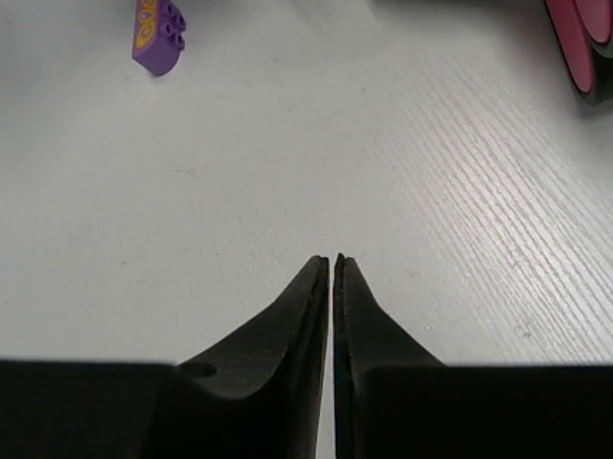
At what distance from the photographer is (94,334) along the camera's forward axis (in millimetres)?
407

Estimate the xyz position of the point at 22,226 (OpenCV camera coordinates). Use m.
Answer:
(-0.218, -0.003, 0.446)

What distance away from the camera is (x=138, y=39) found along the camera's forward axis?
403 millimetres

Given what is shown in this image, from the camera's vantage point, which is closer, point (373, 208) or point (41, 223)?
point (373, 208)

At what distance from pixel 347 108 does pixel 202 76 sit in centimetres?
11.8

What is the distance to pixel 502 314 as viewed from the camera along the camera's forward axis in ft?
1.047

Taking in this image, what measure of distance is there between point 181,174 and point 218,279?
0.274 feet

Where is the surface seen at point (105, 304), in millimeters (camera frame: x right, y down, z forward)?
(-141, 53, 408)

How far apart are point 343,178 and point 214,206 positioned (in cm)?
9.4

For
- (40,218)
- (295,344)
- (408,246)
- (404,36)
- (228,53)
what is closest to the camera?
(295,344)

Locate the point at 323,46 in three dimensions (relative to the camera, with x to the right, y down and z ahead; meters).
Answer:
(0.012, -0.130, 0.390)

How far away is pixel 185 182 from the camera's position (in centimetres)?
40.6

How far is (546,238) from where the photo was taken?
318mm

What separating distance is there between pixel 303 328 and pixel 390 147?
0.278 m

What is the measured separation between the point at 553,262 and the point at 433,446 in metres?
0.316

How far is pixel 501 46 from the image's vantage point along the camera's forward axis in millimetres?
348

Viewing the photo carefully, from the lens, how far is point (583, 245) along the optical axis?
311 mm

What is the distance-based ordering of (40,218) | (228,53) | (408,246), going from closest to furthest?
(408,246) < (228,53) < (40,218)

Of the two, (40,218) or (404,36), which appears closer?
(404,36)

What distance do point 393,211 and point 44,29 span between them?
341 mm

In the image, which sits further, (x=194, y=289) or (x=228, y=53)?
(x=228, y=53)

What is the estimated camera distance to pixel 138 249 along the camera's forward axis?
40.8 cm

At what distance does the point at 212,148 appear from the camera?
0.404 m
